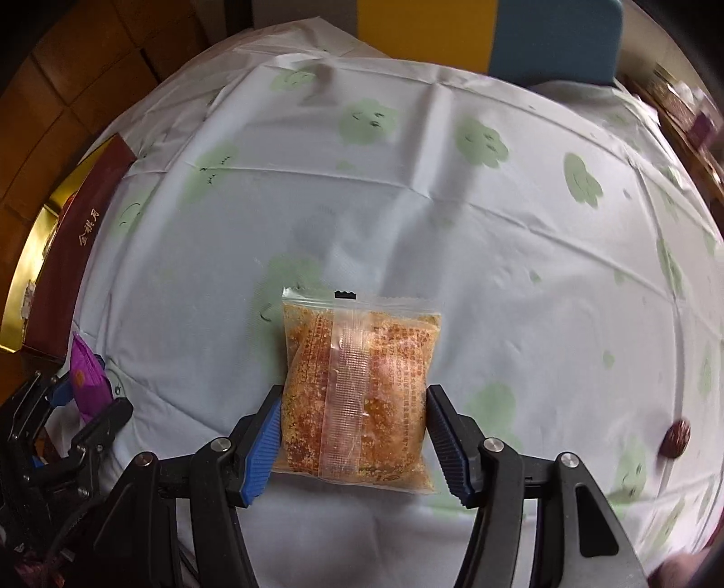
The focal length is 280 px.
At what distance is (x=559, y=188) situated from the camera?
0.15 m

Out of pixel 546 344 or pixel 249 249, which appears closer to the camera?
pixel 546 344

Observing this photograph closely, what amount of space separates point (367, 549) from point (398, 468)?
0.173 feet

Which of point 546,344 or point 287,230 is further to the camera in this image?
point 287,230

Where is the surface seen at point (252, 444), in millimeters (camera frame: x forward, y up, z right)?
(76, -40, -32)

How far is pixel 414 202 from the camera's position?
6.01 inches

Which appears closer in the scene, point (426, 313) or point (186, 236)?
point (426, 313)

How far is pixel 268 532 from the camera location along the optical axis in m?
0.10

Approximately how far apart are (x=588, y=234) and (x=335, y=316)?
0.18 m

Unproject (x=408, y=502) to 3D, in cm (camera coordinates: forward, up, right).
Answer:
(10.4, -8.4, 2.4)

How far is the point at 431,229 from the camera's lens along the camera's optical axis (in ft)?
0.48

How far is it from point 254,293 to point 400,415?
0.317ft

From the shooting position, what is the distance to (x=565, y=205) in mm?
147

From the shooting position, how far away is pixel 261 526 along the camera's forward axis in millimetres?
104

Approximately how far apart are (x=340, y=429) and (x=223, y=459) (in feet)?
0.15

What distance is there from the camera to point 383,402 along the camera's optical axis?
0.10 m

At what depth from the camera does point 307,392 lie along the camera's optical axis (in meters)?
0.10
